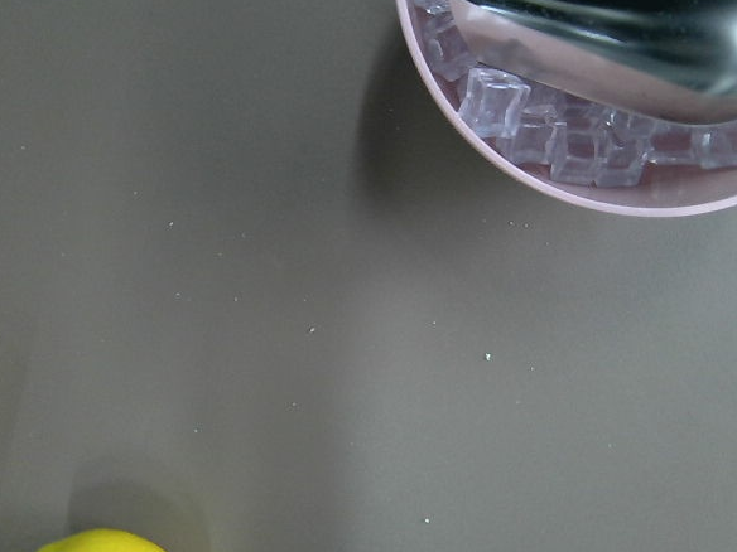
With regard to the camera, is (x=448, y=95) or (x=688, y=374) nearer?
(x=448, y=95)

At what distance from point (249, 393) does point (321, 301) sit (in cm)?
6.7

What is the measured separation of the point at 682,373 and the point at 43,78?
39.1 centimetres

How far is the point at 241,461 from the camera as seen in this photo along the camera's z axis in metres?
0.336

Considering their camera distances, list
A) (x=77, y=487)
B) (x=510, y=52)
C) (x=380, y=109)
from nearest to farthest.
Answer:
1. (x=510, y=52)
2. (x=380, y=109)
3. (x=77, y=487)

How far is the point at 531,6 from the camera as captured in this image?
0.225 meters

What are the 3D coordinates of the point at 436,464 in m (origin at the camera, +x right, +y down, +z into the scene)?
(0.038, 0.107, 0.331)

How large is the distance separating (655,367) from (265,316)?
0.219m

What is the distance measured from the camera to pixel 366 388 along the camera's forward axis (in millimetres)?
330

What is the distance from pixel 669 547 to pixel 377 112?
29.5cm

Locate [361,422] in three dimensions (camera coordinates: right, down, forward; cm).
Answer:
(-0.4, 8.3, 33.1)

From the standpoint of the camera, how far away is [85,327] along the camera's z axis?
33.4 centimetres

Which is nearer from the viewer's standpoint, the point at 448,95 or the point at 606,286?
the point at 448,95

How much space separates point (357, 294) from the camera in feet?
1.071

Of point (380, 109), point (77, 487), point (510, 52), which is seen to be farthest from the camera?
point (77, 487)

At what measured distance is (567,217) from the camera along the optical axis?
1.047ft

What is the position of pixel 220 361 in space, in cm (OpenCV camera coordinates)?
(-8.4, 4.8, 33.2)

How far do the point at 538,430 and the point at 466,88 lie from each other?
0.192m

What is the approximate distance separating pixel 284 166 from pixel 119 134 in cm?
9.4

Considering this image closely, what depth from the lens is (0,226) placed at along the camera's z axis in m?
0.332

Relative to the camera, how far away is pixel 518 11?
228mm

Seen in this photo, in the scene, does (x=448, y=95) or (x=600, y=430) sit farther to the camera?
(x=600, y=430)

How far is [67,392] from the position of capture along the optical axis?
13.27 inches
